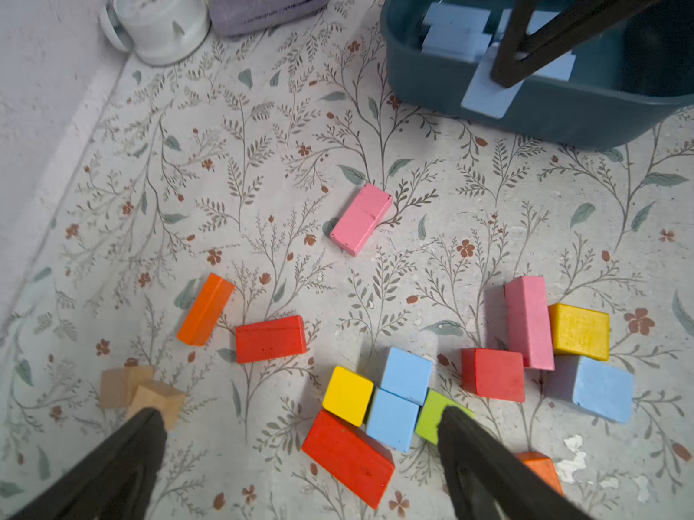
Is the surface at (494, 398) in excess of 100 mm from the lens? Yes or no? Yes
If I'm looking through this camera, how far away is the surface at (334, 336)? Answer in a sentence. The surface at (334, 336) appears at a camera distance of 250 mm.
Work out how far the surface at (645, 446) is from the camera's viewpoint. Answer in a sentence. The camera depth at the surface at (645, 446) is 226 mm.
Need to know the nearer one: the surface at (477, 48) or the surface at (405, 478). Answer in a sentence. The surface at (477, 48) and the surface at (405, 478) differ in depth, and the closer of them is the surface at (405, 478).
